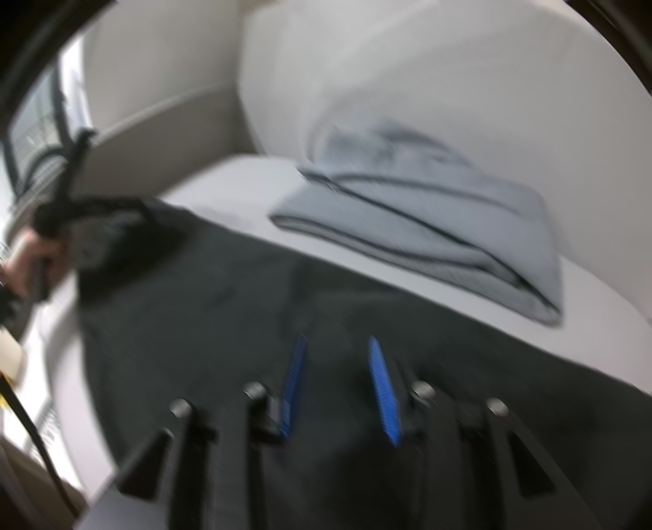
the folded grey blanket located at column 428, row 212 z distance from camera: 252 millimetres.
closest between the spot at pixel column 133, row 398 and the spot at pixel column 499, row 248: The spot at pixel column 133, row 398.
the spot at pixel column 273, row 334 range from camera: 180 millimetres.
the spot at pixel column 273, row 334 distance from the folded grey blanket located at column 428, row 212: 201 millimetres.
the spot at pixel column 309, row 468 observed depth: 113 millimetres.
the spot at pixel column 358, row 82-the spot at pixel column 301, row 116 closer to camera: The spot at pixel column 358, row 82.
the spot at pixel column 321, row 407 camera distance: 139 millimetres.
